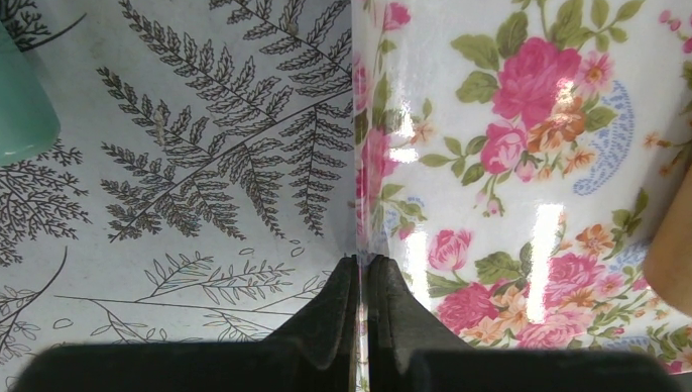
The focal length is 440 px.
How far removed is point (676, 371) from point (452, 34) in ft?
0.69

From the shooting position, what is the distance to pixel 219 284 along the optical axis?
0.15m

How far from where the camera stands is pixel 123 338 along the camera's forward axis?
164 mm

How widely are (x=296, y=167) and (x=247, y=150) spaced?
0.049ft

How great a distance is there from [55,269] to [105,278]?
0.047ft

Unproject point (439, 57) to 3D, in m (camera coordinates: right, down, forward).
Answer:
(0.025, -0.037, 0.117)

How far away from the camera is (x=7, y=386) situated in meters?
0.17

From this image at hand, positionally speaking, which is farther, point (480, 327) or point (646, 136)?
point (480, 327)

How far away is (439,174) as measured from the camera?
136 millimetres

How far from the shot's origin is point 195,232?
0.465 feet

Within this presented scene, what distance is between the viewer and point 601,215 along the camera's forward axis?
0.499 feet

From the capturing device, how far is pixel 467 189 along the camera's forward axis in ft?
0.46

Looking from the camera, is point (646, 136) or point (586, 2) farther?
point (646, 136)

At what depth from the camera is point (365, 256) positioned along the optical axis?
5.83 inches

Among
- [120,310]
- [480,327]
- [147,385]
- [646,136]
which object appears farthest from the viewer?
[480,327]

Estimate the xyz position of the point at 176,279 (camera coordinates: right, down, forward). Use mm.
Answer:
(-58, 29, 151)

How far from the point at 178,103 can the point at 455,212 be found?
9.1 centimetres

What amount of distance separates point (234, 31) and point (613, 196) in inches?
5.29

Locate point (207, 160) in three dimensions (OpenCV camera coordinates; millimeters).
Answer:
(-40, -10, 129)

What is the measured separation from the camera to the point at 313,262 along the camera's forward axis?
15.3cm

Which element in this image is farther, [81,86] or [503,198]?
[503,198]

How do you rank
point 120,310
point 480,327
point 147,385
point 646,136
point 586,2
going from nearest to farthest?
point 147,385
point 586,2
point 646,136
point 120,310
point 480,327

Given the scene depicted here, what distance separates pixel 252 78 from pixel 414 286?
0.304ft
